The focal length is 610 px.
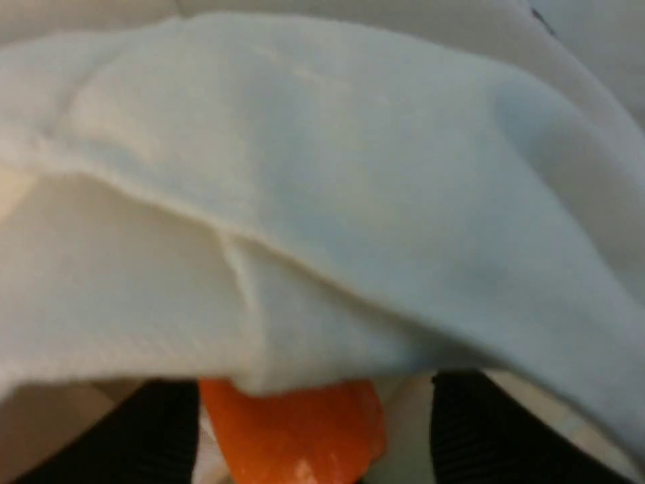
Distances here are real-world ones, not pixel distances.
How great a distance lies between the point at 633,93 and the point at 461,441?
5.73 inches

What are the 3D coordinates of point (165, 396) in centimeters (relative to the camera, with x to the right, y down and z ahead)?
(-2.5, 2.5, 9.6)

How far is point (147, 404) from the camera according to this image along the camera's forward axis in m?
0.093

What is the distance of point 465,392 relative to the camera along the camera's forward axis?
10.0 centimetres

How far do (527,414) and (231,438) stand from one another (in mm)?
62

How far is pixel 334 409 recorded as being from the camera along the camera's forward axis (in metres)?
0.125

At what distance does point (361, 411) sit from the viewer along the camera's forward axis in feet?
0.416

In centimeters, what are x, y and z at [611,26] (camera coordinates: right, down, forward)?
(9.1, -6.8, 19.6)

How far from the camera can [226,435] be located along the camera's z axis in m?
0.127

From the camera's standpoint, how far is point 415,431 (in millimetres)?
164

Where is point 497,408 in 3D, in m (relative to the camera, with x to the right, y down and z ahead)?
(0.027, 0.026, 0.094)

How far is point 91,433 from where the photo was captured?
85 mm

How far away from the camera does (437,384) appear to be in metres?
0.116

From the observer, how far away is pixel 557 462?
0.080 m
